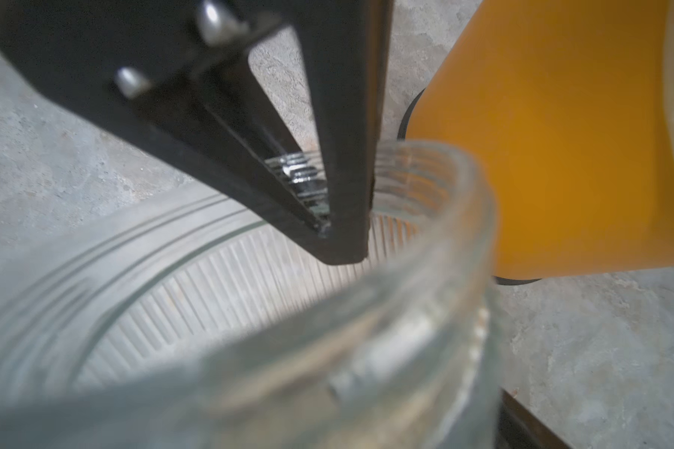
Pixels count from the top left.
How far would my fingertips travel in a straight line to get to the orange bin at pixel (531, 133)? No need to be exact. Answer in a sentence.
From the end effector fingertips to the orange bin at pixel (531, 133) it is 15 cm.
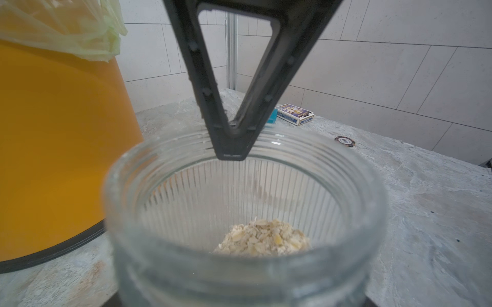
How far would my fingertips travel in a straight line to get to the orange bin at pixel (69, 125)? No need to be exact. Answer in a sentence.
From the end effector fingertips to the orange bin at pixel (69, 125) it is 18 cm.
